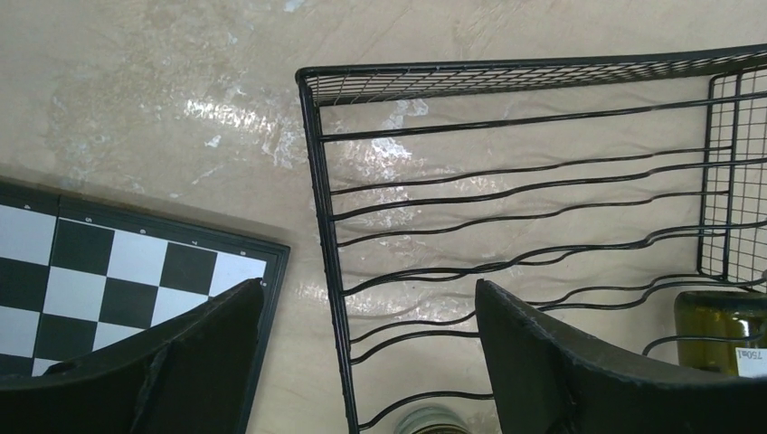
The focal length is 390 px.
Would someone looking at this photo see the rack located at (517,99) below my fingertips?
no

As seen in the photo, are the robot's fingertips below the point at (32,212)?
yes

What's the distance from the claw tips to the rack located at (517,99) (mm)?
249 millimetres

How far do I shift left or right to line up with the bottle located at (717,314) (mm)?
279 millimetres right

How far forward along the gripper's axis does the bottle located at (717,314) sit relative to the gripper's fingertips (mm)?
72 millimetres

